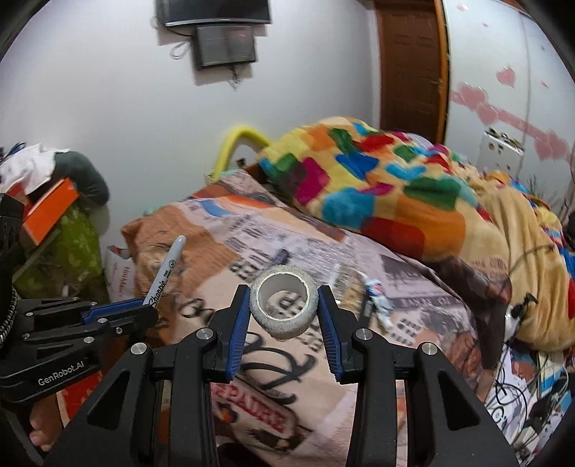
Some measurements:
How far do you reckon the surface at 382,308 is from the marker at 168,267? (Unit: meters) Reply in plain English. From the surface at 382,308 to the marker at 168,267 it is 0.317 meters.
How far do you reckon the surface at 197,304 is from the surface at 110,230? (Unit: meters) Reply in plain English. From the surface at 197,304 to the surface at 110,230 it is 1.057 meters.
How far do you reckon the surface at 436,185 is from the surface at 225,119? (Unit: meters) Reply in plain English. From the surface at 436,185 to the surface at 225,119 it is 1.245 meters.
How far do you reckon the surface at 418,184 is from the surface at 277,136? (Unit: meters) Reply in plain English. From the surface at 418,184 to the surface at 277,136 it is 1.333 meters.
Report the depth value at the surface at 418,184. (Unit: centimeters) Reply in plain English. The surface at 418,184 has a depth from the camera of 47.3 centimeters.
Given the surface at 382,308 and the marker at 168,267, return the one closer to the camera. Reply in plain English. Of the two, the surface at 382,308 and the marker at 168,267, the one nearest the camera is the marker at 168,267.
